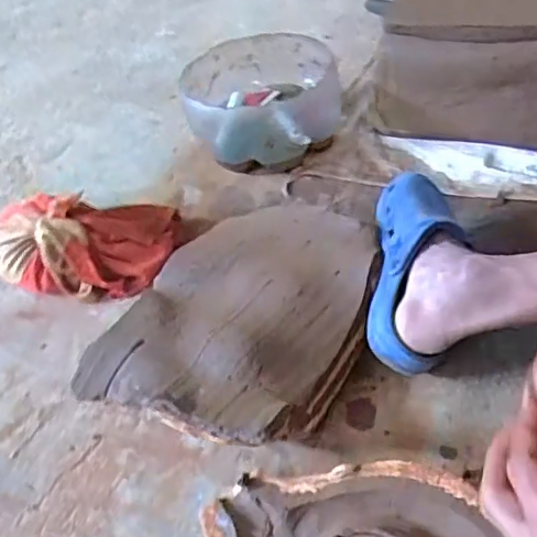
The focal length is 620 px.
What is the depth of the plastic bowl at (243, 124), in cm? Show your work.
Endpoints: (181, 100), (342, 100)
True size ≈ 25.6 cm
Apparent size = 342 − 181 = 161 px
Depth = focal length × true size / apparent size = 620 × 25.6 / 161 = 98.6 cm
